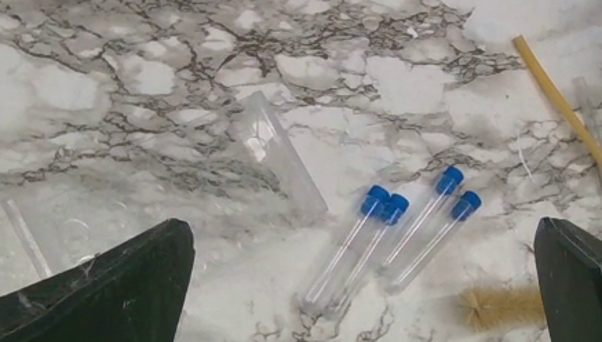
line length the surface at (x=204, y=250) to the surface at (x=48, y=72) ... 126 millimetres
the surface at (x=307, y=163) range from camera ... 361 millimetres
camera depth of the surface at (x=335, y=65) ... 382 millimetres
